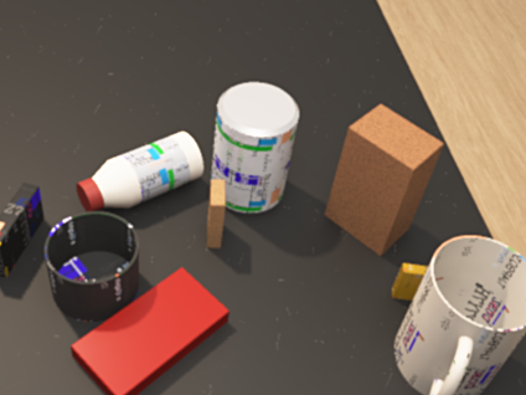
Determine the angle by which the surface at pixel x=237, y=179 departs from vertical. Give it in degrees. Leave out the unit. 0
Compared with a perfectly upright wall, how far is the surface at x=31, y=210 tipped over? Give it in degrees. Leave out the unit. 1
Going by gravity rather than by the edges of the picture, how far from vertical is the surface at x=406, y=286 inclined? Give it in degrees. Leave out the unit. 0
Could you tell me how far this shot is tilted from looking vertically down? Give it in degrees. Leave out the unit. 43
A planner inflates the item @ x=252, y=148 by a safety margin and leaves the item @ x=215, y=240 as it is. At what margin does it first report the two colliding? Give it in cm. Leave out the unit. 1.7
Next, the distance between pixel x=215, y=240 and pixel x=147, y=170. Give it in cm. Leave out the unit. 9.0
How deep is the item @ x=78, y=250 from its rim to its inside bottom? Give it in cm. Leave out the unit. 5.2
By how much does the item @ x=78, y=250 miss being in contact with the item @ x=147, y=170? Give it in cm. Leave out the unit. 3.0
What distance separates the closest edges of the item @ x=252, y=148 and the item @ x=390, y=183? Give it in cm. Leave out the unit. 4.6
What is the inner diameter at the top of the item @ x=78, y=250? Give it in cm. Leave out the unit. 6.9
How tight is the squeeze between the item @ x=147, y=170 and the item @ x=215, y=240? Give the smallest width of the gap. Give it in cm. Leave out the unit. 4.2
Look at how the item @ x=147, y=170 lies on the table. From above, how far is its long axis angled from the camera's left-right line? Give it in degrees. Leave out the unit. 37
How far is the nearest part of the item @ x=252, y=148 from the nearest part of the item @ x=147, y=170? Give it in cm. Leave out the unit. 0.9
